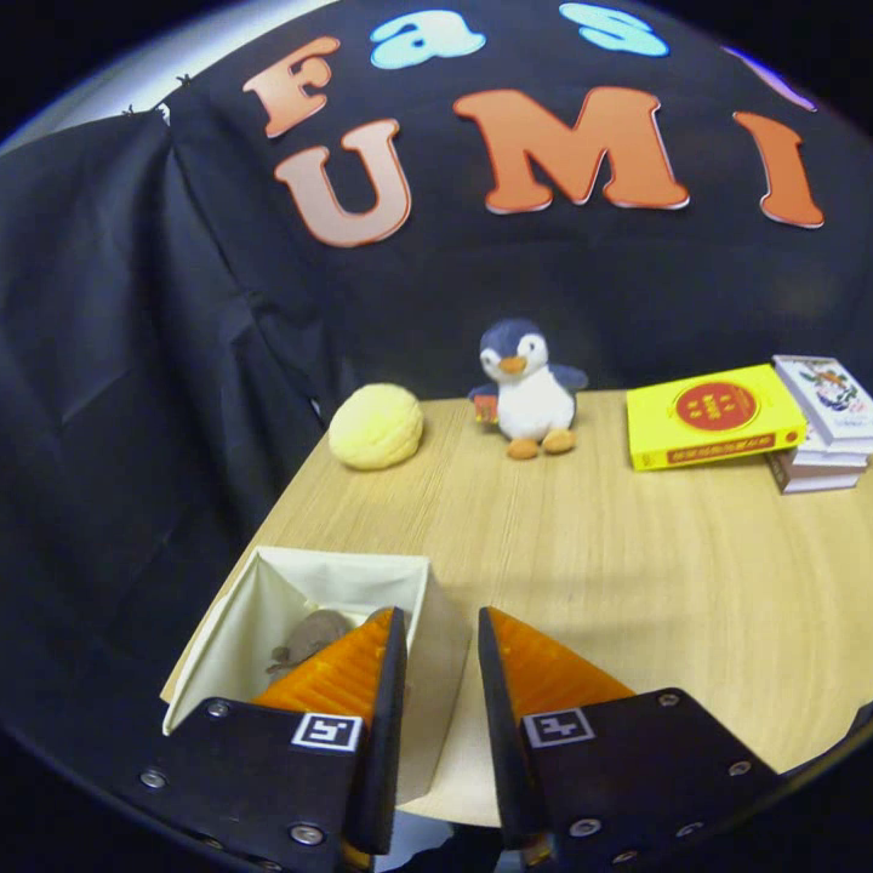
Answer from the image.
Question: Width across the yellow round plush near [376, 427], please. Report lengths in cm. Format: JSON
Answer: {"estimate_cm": 16.2}

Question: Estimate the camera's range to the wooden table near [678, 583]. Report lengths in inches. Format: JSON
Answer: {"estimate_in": 14.6}

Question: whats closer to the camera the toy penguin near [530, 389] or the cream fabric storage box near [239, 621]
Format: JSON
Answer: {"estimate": "cream fabric storage box"}

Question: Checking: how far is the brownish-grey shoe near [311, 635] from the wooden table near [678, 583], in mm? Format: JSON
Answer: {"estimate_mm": 412}

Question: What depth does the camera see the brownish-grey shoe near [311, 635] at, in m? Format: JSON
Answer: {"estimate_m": 0.368}

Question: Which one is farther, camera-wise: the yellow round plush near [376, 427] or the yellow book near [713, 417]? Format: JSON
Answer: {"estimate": "yellow round plush"}

